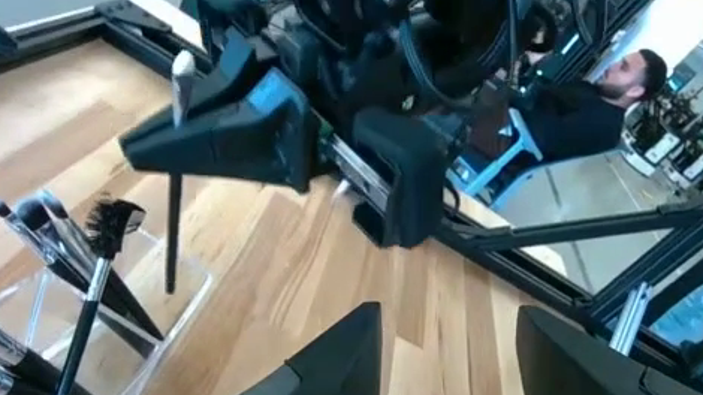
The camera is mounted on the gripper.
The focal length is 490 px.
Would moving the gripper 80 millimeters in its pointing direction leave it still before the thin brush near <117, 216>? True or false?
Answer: True
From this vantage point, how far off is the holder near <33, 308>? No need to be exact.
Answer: About 293 millimeters.
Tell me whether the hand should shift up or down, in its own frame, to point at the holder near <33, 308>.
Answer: Move the gripper down.
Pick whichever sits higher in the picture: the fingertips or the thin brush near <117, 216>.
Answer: The thin brush near <117, 216> is higher in the picture.
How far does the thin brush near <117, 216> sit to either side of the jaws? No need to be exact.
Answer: Around 153 millimeters to the left.
